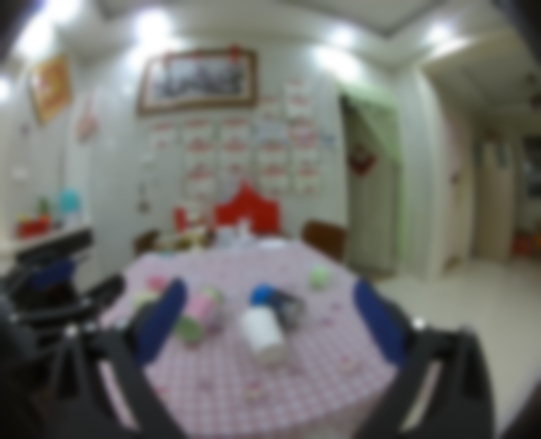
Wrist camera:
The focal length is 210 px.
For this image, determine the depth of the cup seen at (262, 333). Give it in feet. 1.0 ft, roughly.
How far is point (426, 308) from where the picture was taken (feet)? Close to 4.4 ft.
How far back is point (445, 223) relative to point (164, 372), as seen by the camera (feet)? I'd say 4.6 ft.
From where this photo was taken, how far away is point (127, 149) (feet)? Maybe 4.2 ft.
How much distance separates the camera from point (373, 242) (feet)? Maybe 7.7 ft.
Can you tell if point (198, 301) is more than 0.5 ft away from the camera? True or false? True
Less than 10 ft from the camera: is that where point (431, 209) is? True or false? True
